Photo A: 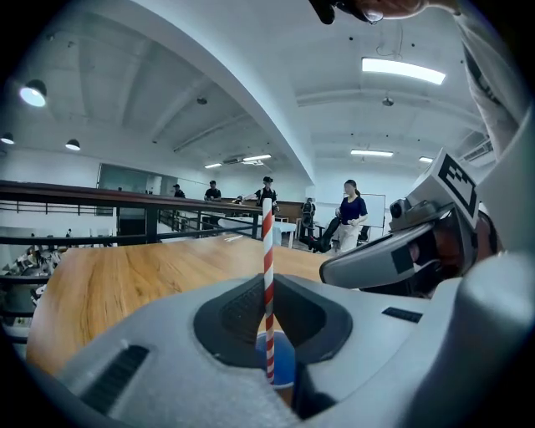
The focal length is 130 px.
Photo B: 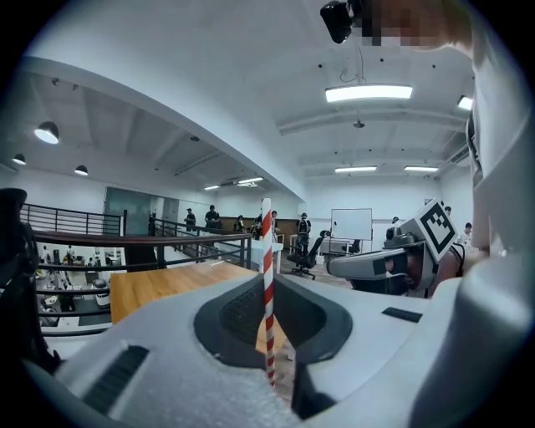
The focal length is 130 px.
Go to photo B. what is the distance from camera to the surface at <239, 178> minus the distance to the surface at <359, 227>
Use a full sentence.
Along the depth axis, the surface at <239, 178> lies beyond the surface at <359, 227> by 9.4 feet.
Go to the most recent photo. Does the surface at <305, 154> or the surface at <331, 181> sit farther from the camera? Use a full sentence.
Between the surface at <305, 154> and the surface at <331, 181>, the more distant from the lens is the surface at <331, 181>.
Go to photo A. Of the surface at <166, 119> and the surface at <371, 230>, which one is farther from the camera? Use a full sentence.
Comparing the surface at <166, 119> and the surface at <371, 230>, the more distant object is the surface at <371, 230>.
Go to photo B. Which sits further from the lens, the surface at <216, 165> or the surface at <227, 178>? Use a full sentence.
As for the surface at <227, 178> and the surface at <216, 165>, the farther away is the surface at <227, 178>.
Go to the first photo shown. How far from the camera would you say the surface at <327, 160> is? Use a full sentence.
The camera sees the surface at <327, 160> at a depth of 15.7 feet.
